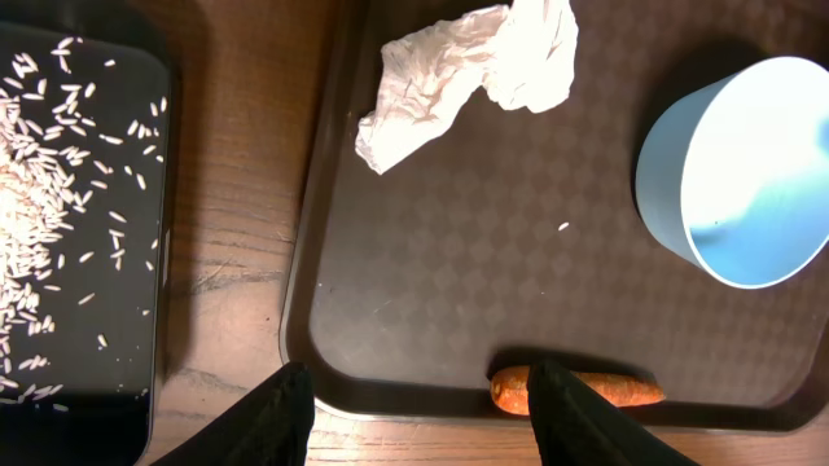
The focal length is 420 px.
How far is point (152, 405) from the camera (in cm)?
19.2
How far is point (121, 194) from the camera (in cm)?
18.3
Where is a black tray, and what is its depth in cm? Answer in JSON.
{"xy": [444, 290], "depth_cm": 23.3}
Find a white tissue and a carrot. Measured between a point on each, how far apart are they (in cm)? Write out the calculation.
White tissue: pixel (501, 51), depth ≈ 18.0 cm
Carrot: pixel (628, 392), depth ≈ 25.9 cm
Gap across the image ≈ 20.1 cm
Depth gap = 25.9 - 18.0 = 7.9 cm
Total distance = sqrt(gap across the image^2 + depth gap^2) = sqrt(20.1^2 + 7.9^2) = 21.6 cm
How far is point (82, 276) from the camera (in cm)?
18.5
